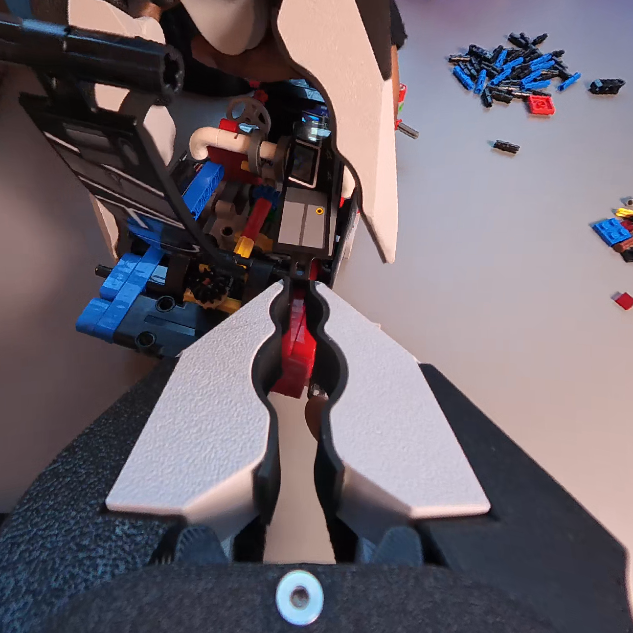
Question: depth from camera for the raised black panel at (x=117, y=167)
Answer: 107 mm from the camera.

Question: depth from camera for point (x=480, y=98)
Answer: 306 mm from the camera.

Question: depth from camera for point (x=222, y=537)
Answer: 71 mm from the camera.

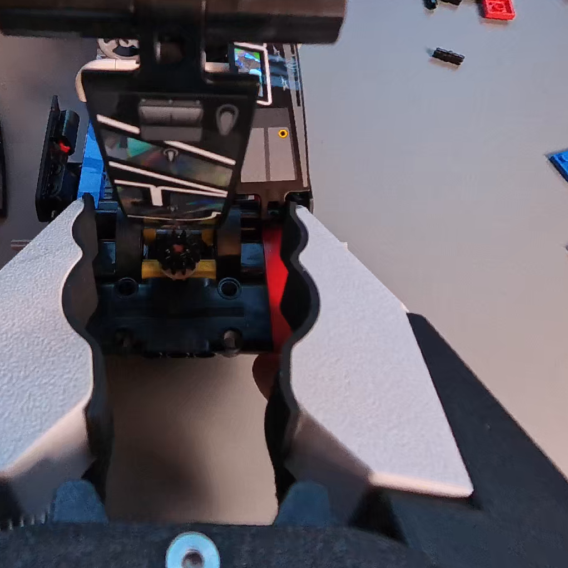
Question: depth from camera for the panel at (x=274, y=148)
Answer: 144 mm from the camera.

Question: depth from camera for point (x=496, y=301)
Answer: 215 mm from the camera.

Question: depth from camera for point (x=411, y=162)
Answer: 237 mm from the camera.

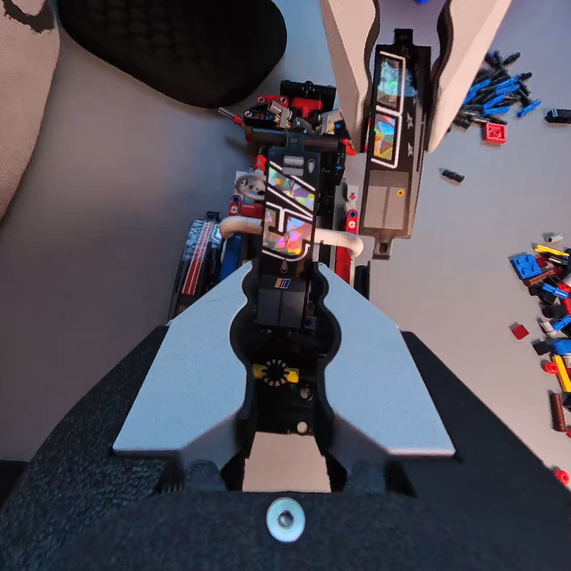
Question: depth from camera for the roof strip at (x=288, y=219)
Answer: 139 mm from the camera.

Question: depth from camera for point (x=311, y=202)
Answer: 139 mm from the camera.

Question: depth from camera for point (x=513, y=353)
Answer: 216 mm from the camera.

